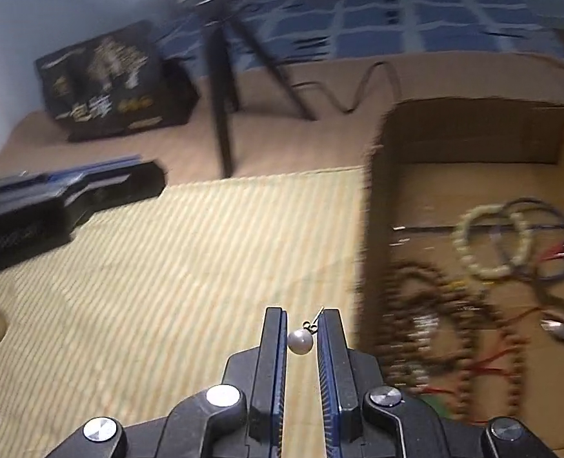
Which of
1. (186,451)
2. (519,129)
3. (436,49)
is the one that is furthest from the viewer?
(436,49)

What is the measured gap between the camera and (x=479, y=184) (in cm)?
29.9

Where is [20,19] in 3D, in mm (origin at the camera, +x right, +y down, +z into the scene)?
(-567, -440, 627)

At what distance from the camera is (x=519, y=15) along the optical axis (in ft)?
1.944

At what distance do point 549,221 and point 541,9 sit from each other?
1.537 m

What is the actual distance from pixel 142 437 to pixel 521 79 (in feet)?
1.728

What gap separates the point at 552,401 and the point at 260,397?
19.2 cm

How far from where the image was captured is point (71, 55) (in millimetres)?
464

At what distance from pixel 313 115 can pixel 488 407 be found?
0.357 metres

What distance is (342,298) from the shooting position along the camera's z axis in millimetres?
268

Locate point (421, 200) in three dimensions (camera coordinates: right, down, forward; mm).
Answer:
(110, -22, 301)

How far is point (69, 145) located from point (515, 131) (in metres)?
0.606

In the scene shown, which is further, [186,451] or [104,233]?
[104,233]

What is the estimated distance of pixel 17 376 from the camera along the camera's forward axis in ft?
0.916

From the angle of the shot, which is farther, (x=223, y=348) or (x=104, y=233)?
(x=104, y=233)

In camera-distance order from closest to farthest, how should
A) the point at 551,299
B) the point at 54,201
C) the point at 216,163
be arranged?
the point at 54,201
the point at 551,299
the point at 216,163

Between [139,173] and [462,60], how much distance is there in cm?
47.1

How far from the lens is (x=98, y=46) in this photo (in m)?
0.446

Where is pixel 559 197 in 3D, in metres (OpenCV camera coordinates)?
(0.224, -0.023, 0.265)

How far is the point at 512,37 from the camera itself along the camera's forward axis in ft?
1.703

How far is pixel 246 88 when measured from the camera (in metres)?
0.536

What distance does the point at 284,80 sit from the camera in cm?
41.2

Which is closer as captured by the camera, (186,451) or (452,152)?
(186,451)
